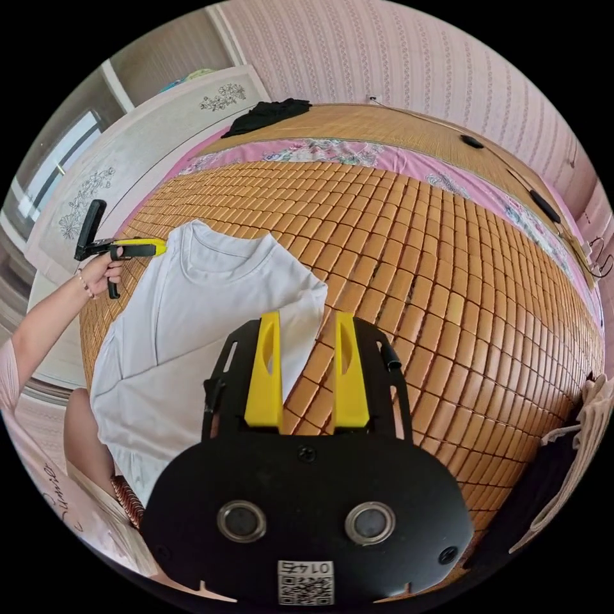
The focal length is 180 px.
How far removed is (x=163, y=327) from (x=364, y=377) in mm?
355

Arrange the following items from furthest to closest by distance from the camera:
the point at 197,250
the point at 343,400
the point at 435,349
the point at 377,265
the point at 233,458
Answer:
the point at 197,250 → the point at 377,265 → the point at 435,349 → the point at 343,400 → the point at 233,458

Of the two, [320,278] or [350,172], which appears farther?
[350,172]

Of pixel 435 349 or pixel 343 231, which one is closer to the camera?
pixel 435 349

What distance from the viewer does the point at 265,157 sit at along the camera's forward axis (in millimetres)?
456

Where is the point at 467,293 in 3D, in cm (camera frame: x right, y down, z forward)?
(22.9, -2.8, 19.3)

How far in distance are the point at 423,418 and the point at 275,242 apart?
314 millimetres

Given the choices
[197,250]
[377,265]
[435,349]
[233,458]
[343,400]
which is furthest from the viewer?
[197,250]

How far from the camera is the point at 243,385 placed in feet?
0.229

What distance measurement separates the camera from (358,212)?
0.276 meters

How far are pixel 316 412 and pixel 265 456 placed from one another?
165 millimetres

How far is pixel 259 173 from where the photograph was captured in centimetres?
40.9

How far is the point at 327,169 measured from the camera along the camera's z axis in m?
0.352

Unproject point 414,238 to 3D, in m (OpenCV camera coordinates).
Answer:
(0.169, -0.117, 0.239)

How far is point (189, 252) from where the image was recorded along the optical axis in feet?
1.044

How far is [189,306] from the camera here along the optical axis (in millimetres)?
275

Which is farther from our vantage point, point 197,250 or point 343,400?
point 197,250

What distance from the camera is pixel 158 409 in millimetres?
216

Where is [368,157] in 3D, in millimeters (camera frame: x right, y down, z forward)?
(163, -410, 352)

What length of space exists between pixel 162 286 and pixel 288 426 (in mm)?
367

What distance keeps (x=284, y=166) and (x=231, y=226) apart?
258 millimetres

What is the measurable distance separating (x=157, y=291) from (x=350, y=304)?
0.389 meters

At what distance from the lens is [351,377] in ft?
0.241
